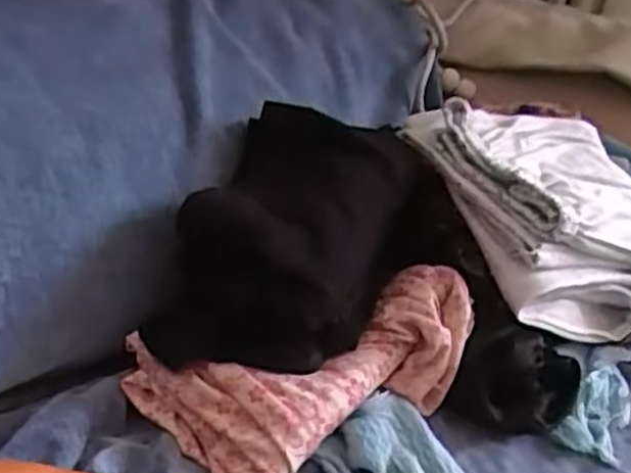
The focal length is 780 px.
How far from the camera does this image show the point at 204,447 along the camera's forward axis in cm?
47.8

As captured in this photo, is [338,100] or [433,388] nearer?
[433,388]

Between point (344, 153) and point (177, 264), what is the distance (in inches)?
6.04

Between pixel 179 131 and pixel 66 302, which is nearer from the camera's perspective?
pixel 66 302

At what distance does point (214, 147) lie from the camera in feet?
2.074

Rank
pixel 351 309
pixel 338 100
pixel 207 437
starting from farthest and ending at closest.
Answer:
pixel 338 100 > pixel 351 309 > pixel 207 437

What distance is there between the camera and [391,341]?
54.0cm

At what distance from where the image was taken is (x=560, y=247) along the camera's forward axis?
0.592 metres

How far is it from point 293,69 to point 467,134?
0.665ft

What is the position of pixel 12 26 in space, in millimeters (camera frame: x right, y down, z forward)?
(-227, -158, 580)

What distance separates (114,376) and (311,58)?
39.3 centimetres

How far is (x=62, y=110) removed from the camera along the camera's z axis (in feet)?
1.818

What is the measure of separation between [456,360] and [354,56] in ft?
1.228

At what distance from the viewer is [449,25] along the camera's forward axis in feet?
3.353

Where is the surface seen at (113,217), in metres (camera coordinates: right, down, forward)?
(-0.142, -0.014, 0.547)

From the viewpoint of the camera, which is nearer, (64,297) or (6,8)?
(64,297)

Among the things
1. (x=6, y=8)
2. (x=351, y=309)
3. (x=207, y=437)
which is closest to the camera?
(x=207, y=437)

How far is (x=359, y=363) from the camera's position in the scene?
0.523 metres

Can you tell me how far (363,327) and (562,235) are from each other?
16.2 centimetres

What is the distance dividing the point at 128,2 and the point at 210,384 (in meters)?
0.362

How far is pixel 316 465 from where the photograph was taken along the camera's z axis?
1.635 feet

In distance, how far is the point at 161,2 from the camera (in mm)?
704

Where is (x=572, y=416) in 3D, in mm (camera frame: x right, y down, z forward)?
(180, 126, 552)
